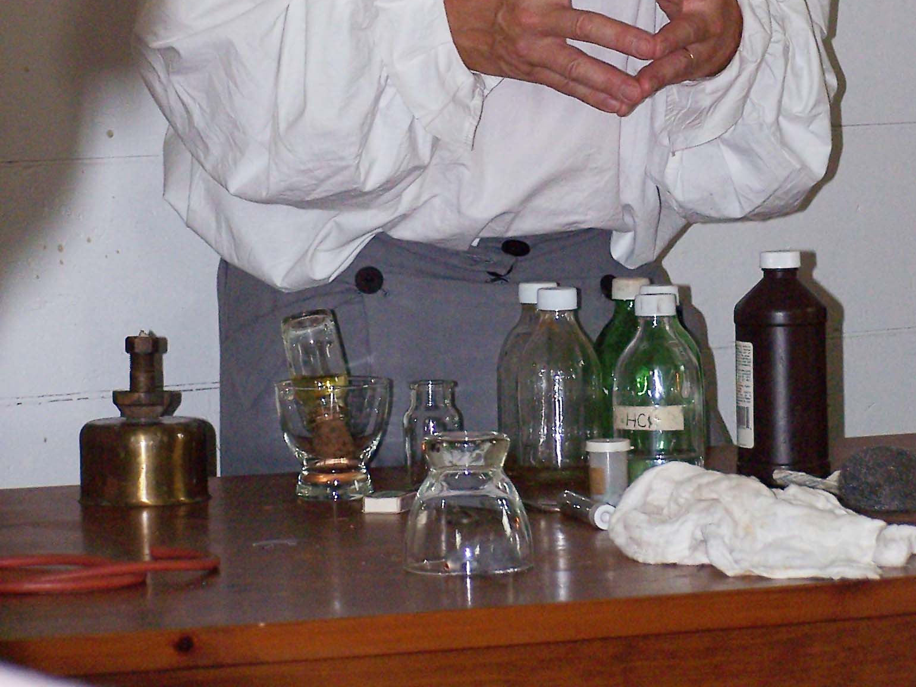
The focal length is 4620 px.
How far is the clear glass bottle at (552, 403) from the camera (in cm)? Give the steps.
Edge pixels: (568, 287), (552, 491)
Actual span ≈ 15.5 cm
Span in pixels = √((568 − 552)² + (491 − 287)²) = 205 px
Depth = focal length × actual span ÷ span in pixels = 4620 × 15.5 ÷ 205 = 349.3 cm
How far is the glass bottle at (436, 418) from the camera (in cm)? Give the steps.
Edge pixels: (411, 382), (419, 484)
Actual span ≈ 7.7 cm
Span in pixels = √((419 − 411)² + (484 − 382)²) = 102 px
Depth = focal length × actual span ÷ span in pixels = 4620 × 7.7 ÷ 102 = 348.8 cm
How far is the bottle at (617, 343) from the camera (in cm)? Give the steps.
Edge pixels: (643, 276), (608, 414)
Actual span ≈ 10.9 cm
Span in pixels = √((643 − 608)² + (414 − 276)²) = 142 px
Depth = focal length × actual span ÷ span in pixels = 4620 × 10.9 ÷ 142 = 354.6 cm
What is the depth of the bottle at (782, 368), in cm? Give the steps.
Edge pixels: (764, 252), (770, 485)
Actual span ≈ 17.3 cm
Span in pixels = √((770 − 764)² + (485 − 252)²) = 233 px
Depth = focal length × actual span ÷ span in pixels = 4620 × 17.3 ÷ 233 = 343.0 cm
